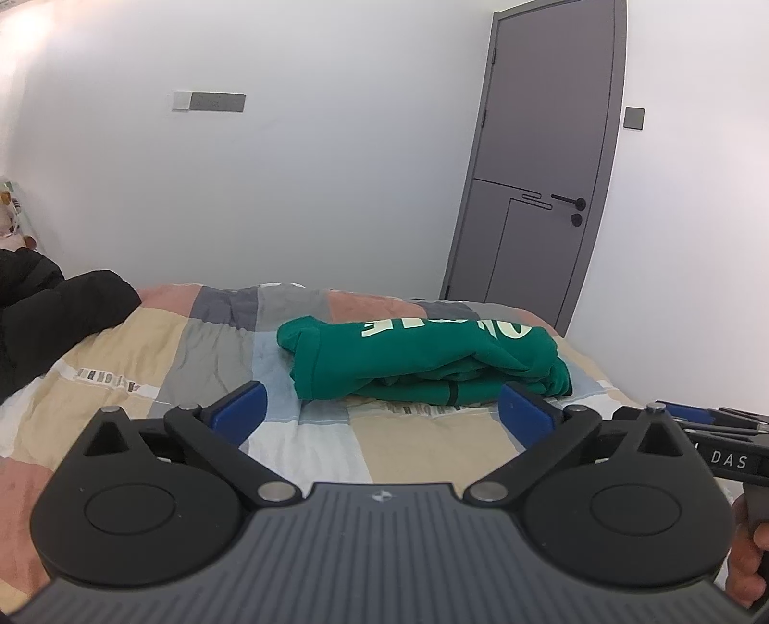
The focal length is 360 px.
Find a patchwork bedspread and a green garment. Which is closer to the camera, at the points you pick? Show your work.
Patchwork bedspread: pixel (193, 343), depth ~ 62.8 cm
Green garment: pixel (420, 360), depth ~ 57.0 cm
Compare the depths: 57.0 < 62.8
Closer: green garment
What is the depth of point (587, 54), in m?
1.138
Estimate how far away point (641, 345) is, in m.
1.024
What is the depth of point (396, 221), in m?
2.051
